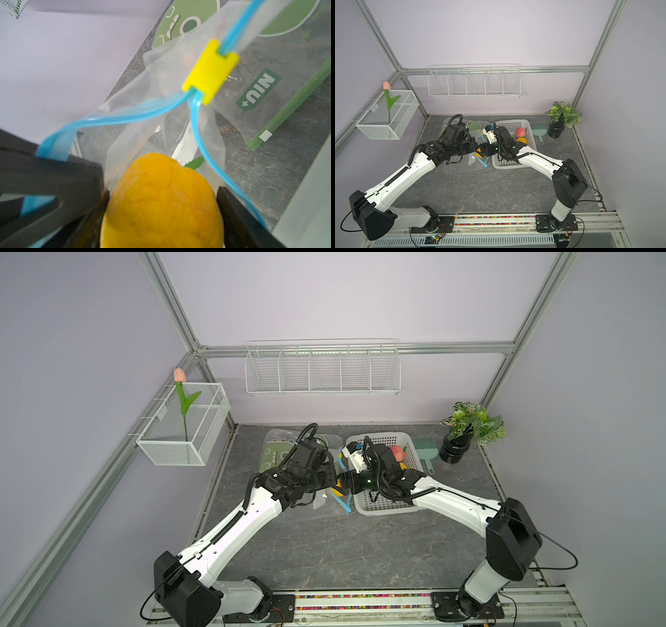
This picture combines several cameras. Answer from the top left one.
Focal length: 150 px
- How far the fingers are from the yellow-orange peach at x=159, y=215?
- ~3 centimetres
